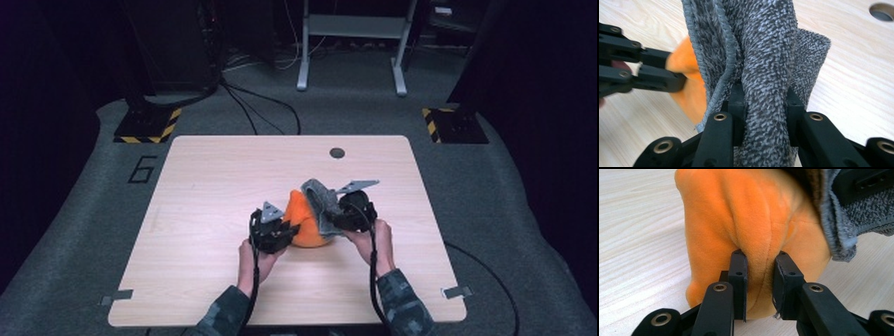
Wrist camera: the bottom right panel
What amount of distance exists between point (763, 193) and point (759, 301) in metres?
0.069

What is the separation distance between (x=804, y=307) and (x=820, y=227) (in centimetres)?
7.2

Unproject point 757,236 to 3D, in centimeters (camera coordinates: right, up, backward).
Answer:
(0.6, 0.9, -9.2)

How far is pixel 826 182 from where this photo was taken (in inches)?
4.39

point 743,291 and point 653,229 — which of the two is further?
point 653,229

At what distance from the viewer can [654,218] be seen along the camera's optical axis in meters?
0.218

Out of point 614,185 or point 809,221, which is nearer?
point 809,221

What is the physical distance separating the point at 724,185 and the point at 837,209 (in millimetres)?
82

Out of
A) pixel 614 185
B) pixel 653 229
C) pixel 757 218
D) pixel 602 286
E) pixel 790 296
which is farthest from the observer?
pixel 614 185

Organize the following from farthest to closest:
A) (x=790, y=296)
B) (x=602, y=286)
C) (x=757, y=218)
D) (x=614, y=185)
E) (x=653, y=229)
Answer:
1. (x=614, y=185)
2. (x=653, y=229)
3. (x=602, y=286)
4. (x=757, y=218)
5. (x=790, y=296)

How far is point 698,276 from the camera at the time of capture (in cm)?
11.2

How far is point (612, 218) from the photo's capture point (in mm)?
206

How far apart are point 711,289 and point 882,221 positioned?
126 millimetres

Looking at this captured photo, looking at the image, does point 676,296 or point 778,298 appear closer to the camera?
point 778,298

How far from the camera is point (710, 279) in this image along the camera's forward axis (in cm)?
10.7

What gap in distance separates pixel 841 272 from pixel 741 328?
0.495ft

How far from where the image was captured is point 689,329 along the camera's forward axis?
64 millimetres

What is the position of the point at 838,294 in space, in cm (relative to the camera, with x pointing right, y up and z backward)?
(10.9, -4.9, -19.2)

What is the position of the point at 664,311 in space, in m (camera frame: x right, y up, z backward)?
(-0.031, -0.022, -0.061)

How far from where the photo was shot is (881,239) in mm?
271

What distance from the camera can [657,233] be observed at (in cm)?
20.3

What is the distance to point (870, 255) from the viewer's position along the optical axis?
0.243m
